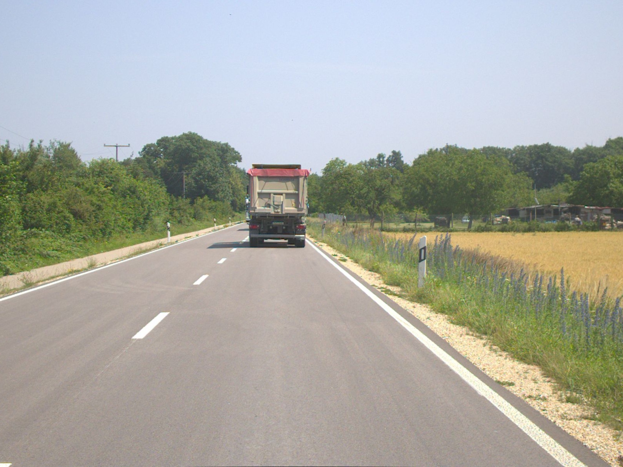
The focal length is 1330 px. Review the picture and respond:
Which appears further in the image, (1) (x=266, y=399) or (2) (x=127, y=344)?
(2) (x=127, y=344)

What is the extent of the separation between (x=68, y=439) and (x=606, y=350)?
21.7 feet

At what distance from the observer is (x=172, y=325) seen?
17671 mm

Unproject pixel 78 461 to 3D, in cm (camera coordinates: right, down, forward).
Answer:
(-143, 139, 815)

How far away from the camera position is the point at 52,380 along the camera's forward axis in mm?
12135

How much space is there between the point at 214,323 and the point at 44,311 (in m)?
4.20

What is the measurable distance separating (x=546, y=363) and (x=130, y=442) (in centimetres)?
641

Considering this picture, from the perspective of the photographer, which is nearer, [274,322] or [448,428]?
[448,428]

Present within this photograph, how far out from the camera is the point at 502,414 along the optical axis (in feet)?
33.7

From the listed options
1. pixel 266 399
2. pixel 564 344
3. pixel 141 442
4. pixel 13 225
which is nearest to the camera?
pixel 141 442

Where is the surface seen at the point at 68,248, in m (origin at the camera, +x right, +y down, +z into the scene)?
(-10.32, 0.62, 56.59)

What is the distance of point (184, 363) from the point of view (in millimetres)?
13299

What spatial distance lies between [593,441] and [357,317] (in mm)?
10235

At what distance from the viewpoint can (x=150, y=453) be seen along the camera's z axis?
27.6 ft

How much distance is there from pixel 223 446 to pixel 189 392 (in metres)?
2.54

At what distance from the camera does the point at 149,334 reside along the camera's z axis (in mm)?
16384

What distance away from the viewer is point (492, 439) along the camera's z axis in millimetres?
9211

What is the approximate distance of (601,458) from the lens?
8.45m

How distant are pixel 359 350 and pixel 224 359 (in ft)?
5.85

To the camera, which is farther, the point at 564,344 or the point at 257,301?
the point at 257,301

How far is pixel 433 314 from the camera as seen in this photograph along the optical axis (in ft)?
67.6

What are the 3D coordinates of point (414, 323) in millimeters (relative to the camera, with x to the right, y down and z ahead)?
(1413, 1227, 18287)

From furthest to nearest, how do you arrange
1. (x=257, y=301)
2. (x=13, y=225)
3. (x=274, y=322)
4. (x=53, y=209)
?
1. (x=53, y=209)
2. (x=13, y=225)
3. (x=257, y=301)
4. (x=274, y=322)
